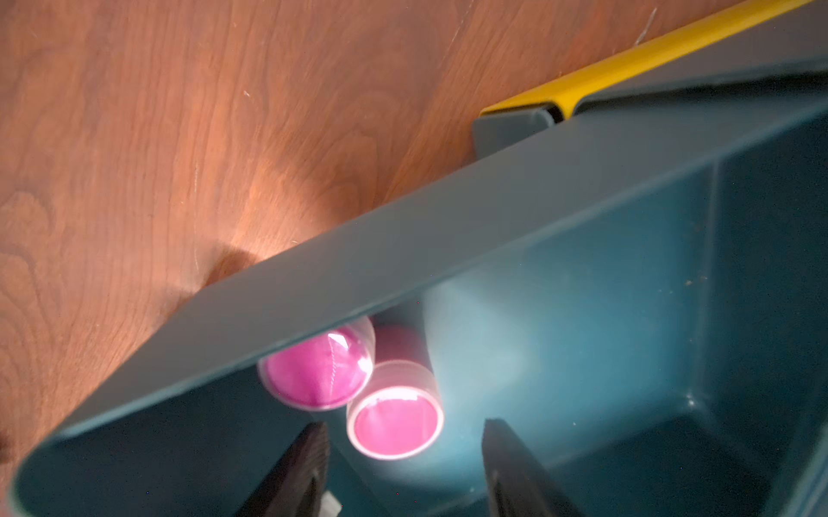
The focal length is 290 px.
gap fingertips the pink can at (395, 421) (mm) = 5
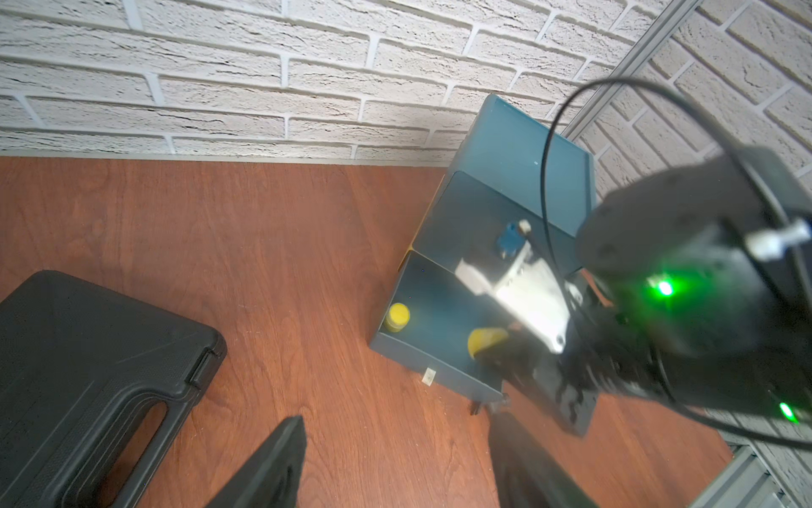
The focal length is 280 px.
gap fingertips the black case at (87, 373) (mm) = 334
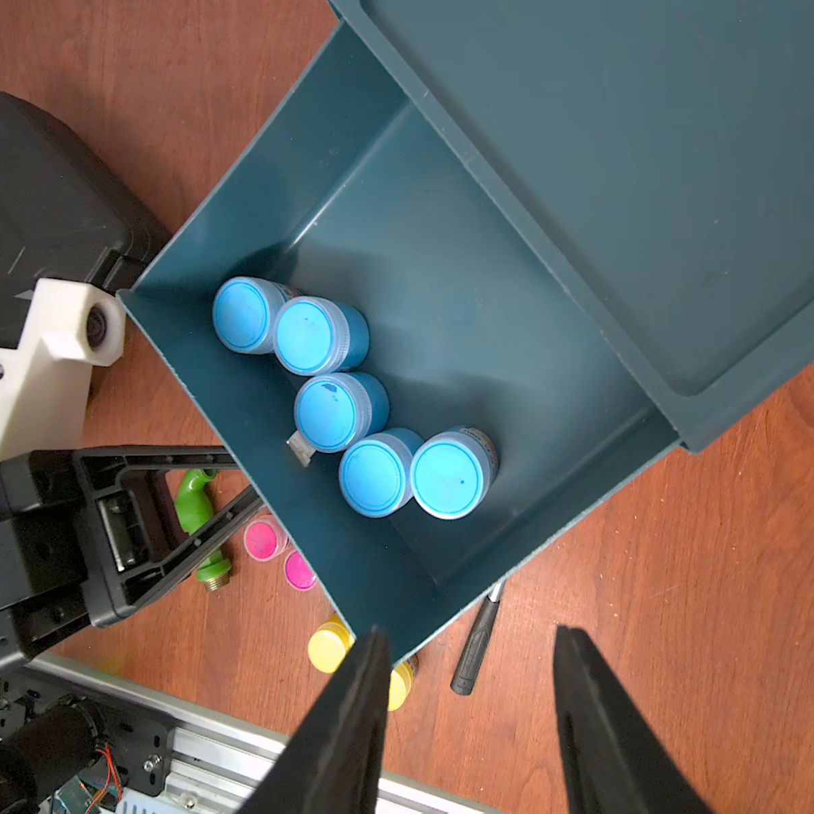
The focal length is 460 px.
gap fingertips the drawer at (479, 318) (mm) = 172
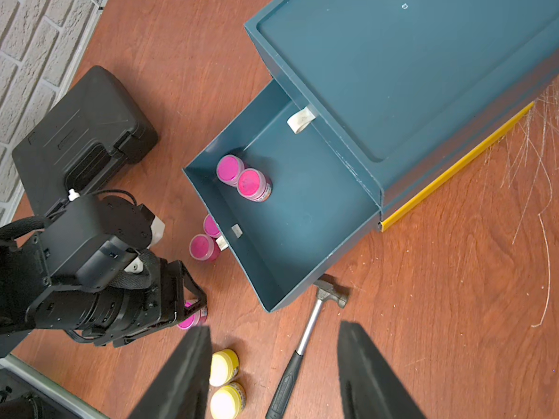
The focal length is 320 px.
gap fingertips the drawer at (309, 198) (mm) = 301
